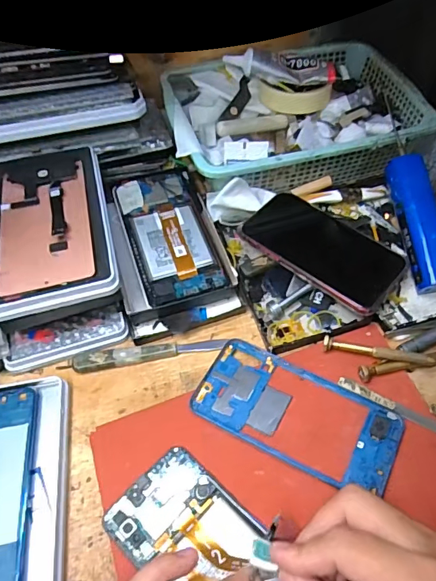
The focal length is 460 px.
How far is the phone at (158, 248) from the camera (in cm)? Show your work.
Edges: (151, 175), (183, 302)
Actual size across the view ≈ 12.8 cm
Apparent size = √((183 − 151)² + (302 − 175)²) = 131 px
Depth = focal length × actual size / apparent size = 460 × 12.8 / 131 = 44.9 cm
